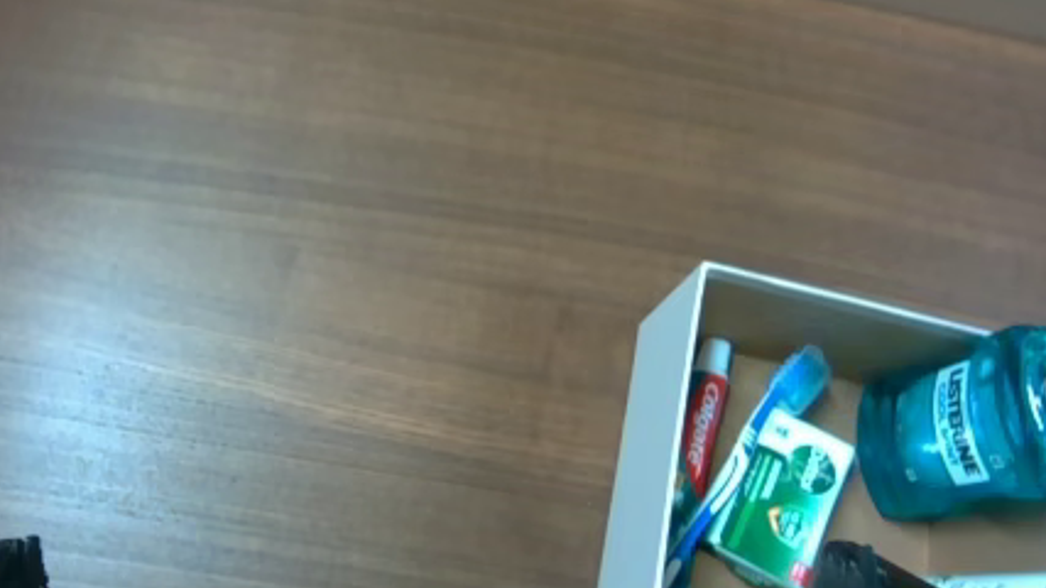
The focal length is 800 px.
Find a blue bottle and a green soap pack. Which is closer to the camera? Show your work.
Blue bottle: pixel (983, 429), depth ≈ 36.3 cm
Green soap pack: pixel (770, 527), depth ≈ 41.7 cm
Compare the depths: 36.3 < 41.7
Answer: blue bottle
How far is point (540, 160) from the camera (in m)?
0.524
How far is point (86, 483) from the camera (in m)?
0.434
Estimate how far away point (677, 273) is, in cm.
50.1
